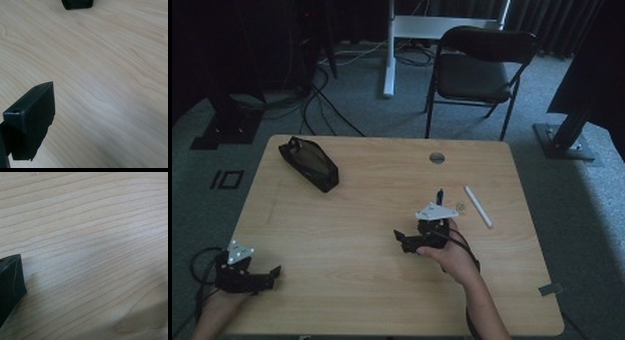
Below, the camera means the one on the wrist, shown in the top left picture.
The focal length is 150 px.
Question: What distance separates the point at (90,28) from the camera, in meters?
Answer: 0.266 meters.

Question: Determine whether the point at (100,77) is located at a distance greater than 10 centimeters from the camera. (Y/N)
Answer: Y.

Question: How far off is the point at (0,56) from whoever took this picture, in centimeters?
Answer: 24.6 centimeters.

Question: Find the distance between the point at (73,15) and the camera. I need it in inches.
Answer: 11.8 inches.

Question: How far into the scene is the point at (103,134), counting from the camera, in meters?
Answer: 0.152 meters.

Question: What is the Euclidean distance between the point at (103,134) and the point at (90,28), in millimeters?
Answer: 186 millimeters.

